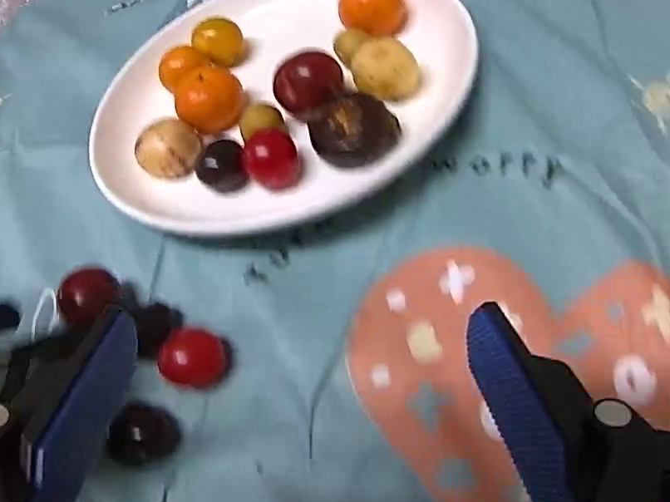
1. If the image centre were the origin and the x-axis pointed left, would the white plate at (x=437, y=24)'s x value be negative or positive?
Negative.
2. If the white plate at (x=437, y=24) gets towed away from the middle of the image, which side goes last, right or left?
Left.
